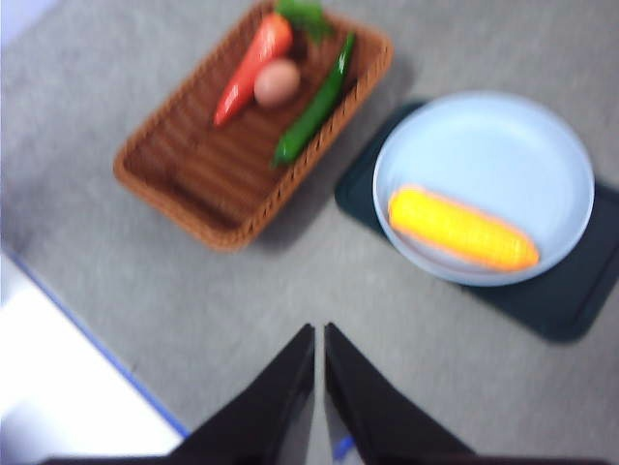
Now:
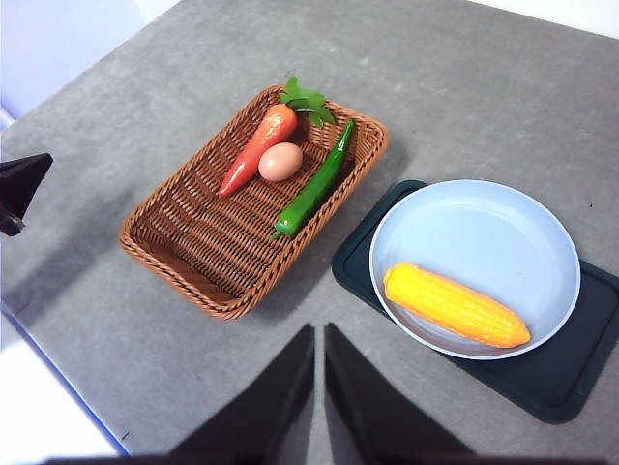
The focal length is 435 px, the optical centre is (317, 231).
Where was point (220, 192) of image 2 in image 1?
[213, 120]
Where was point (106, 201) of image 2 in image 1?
[97, 135]
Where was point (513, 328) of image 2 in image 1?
[521, 252]
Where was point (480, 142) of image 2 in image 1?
[492, 56]
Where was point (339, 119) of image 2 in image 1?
[339, 35]
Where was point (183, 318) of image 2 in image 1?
[184, 252]
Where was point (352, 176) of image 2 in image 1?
[353, 98]
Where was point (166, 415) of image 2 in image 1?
[175, 345]
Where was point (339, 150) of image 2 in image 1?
[340, 70]
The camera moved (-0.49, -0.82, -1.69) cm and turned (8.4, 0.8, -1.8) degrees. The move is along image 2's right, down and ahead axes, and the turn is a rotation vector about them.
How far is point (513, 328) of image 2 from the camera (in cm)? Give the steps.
In image 1: (521, 252)
Lens distortion: small
Corrected for the turn = (521, 252) rotated by (-8.4, -0.8, 1.8) degrees = (516, 323)
Disparity in y = 323 − 328 = -5 px, too small to triangulate
Depth by eye ≈ 38.6 cm
